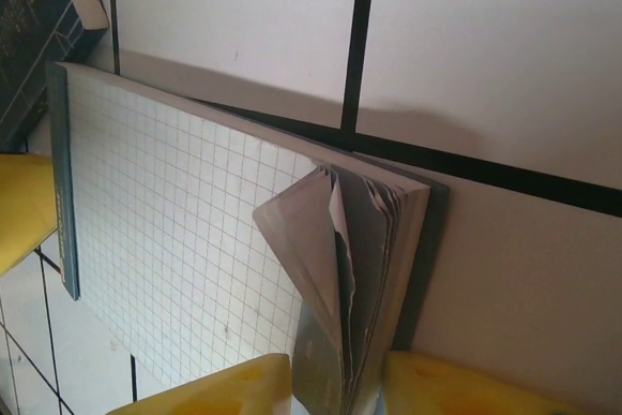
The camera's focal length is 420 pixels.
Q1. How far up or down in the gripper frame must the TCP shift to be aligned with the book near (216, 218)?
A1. Up by 27 millimetres.

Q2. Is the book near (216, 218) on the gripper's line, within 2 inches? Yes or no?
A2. Yes.

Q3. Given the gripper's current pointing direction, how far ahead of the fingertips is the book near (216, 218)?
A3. Around 23 millimetres.

